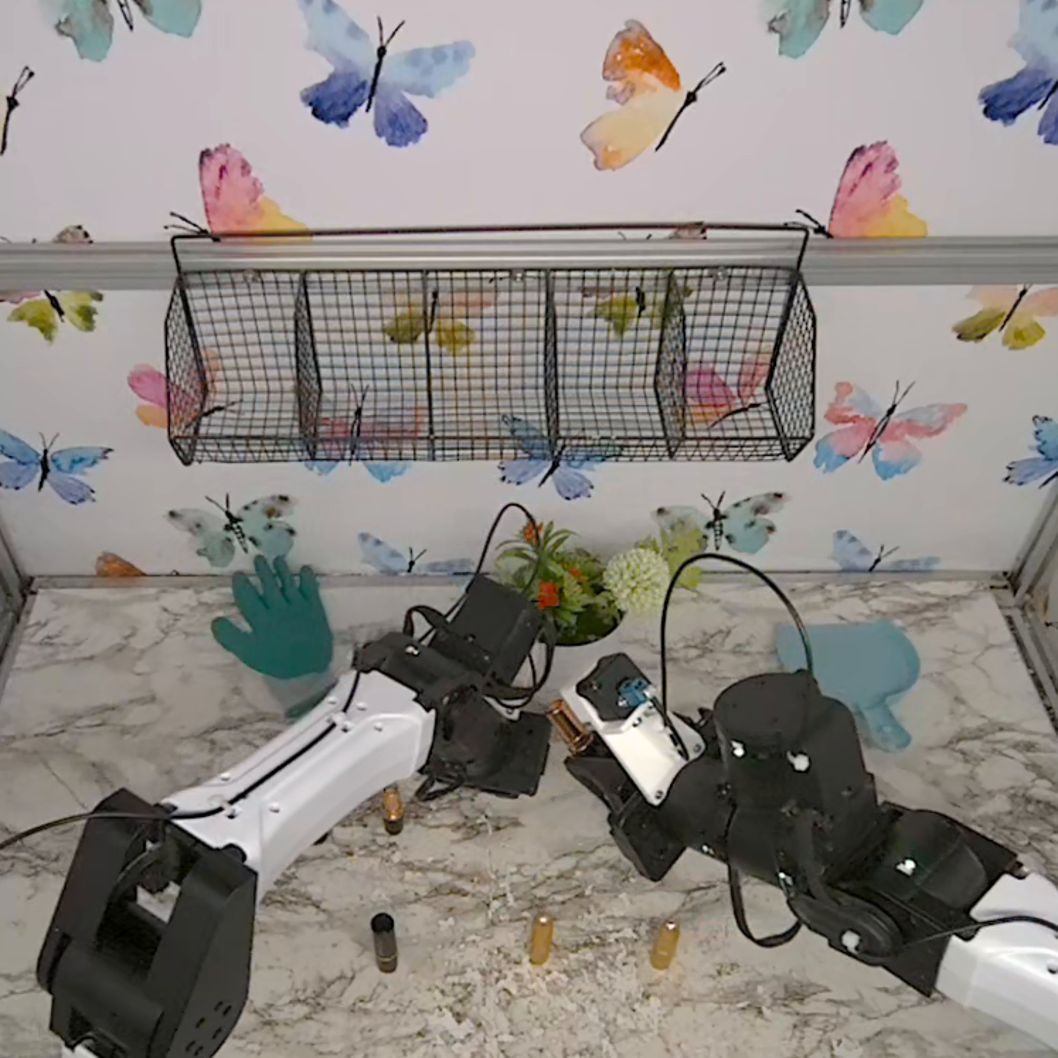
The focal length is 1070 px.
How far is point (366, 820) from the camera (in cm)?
102.9
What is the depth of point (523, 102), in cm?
87.5
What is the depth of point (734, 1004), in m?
0.917
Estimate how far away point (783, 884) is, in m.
0.596
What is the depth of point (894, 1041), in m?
0.894
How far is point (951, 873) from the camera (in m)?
0.536
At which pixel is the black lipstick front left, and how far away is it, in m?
(387, 949), 0.907 m
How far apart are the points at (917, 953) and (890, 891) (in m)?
0.033
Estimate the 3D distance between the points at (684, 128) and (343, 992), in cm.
78.5
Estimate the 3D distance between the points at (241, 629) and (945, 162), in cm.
81.0
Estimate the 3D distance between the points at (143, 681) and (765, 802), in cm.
76.9
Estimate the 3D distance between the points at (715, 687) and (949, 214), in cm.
49.0
